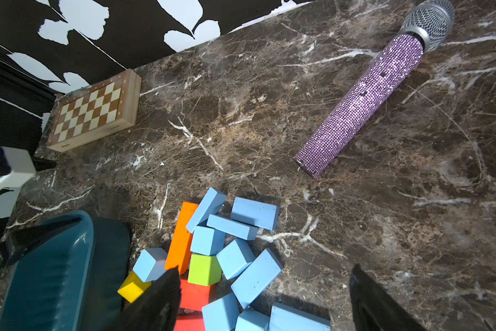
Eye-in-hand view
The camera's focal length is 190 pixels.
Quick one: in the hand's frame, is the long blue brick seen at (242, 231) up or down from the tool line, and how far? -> down: 0.075 meters
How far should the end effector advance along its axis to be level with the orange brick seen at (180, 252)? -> roughly 0.121 meters
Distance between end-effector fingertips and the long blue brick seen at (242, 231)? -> roughly 0.134 meters
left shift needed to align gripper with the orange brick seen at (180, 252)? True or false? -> true
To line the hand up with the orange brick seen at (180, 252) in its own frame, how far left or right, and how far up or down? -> left: 0.118 meters and down: 0.126 meters
